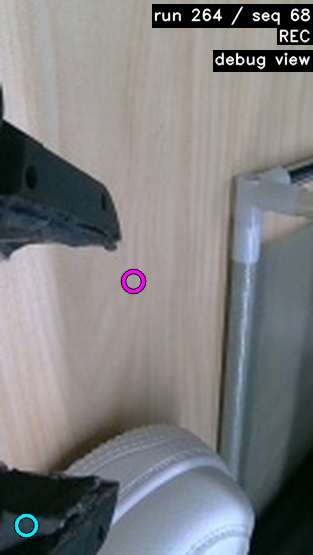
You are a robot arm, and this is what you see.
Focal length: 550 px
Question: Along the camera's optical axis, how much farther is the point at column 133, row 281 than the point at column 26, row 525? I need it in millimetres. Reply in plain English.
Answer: The camera's distance to the point at column 133, row 281 is greater than its distance to the point at column 26, row 525 by 124 mm.

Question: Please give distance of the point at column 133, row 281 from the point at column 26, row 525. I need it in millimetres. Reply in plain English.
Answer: The direct distance between the point at column 133, row 281 and the point at column 26, row 525 works out to 130 mm.

